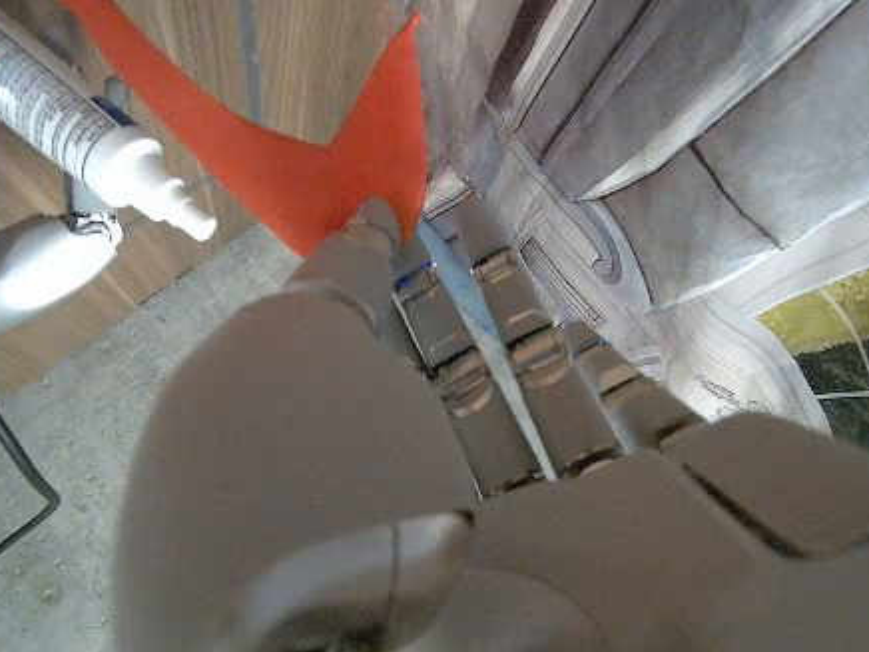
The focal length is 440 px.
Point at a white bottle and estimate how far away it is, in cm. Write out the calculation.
Pixel: (82, 132)
Edge pixels: (54, 161), (104, 99)
Size in pixels = √((104 - 54)² + (161 - 99)²) = 80 px
Physical size ≈ 3.9 cm
Distance from the camera = focal length · physical size / size in pixels = 440 · 3.9 / 80 = 21.4 cm
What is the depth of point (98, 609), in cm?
69.4
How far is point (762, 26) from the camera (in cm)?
35.9
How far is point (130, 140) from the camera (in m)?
0.230
